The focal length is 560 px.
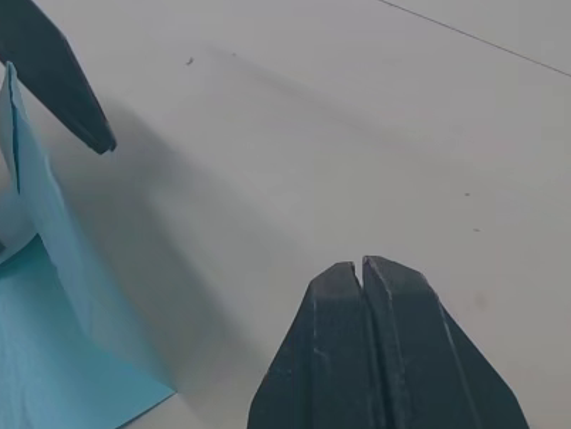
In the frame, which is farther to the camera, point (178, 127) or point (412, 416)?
point (178, 127)

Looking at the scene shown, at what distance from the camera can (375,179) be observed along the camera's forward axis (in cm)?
19.8

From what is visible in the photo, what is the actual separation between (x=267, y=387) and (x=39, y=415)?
0.381 feet

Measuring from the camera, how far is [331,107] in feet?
0.75

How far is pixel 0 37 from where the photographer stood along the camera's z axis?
0.597 feet

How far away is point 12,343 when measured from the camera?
0.577 ft

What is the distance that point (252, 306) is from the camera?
0.17m

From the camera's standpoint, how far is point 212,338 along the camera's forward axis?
16.4 cm

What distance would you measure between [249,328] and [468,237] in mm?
73

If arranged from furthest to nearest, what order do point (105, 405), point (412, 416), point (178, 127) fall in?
point (178, 127)
point (105, 405)
point (412, 416)

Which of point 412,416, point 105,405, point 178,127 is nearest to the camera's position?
point 412,416

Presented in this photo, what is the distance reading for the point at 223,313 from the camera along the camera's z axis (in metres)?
0.17

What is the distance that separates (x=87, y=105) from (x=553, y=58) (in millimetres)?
187

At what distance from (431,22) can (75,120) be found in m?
0.17

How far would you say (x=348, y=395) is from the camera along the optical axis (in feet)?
0.20

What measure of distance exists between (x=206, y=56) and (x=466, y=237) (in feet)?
0.53

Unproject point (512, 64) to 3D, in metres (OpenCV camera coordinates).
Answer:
(0.097, -0.064, 0.231)

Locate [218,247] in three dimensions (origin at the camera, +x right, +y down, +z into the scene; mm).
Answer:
(-22, 11, 188)

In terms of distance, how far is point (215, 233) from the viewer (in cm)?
19.3

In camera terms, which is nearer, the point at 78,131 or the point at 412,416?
the point at 412,416

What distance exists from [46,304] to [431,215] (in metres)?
0.13

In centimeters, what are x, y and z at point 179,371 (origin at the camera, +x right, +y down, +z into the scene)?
(-3.0, 4.4, 15.8)

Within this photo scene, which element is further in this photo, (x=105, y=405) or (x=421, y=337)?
(x=105, y=405)
